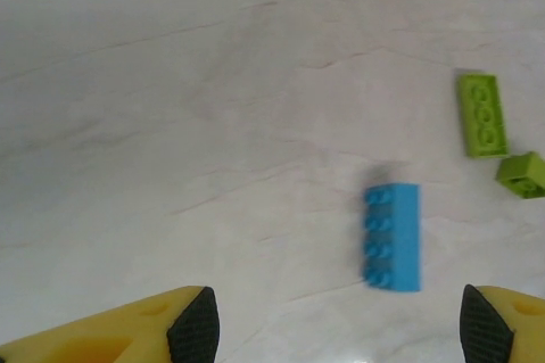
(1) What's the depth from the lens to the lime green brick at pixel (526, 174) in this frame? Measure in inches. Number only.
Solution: 12.4
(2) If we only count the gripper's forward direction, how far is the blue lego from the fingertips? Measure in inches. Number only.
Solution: 5.5
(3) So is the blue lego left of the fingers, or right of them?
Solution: right
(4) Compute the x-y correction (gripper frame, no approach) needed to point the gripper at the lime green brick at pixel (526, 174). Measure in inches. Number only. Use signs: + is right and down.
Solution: +5.3, +3.4
